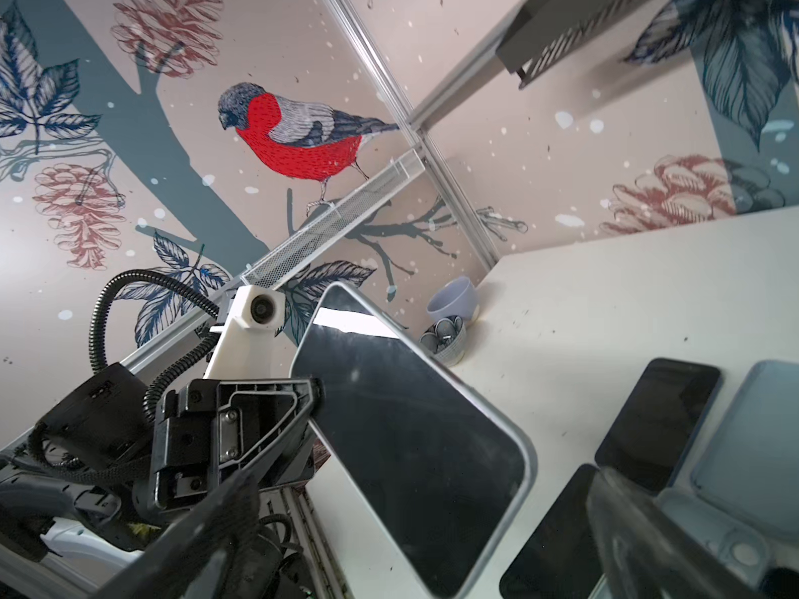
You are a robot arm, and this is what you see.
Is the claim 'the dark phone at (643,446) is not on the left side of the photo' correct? yes
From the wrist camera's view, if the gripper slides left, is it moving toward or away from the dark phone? away from
